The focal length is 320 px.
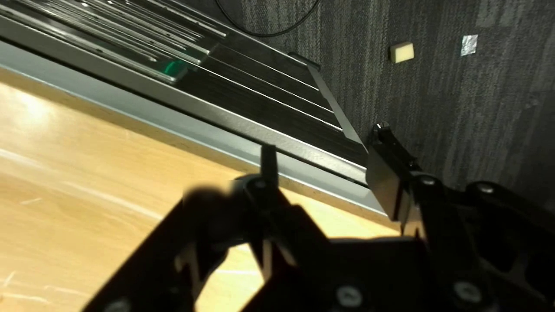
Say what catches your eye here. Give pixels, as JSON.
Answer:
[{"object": "small yellow block", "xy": [402, 52]}]

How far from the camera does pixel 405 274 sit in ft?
0.265

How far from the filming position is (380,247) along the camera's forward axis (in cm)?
9.0
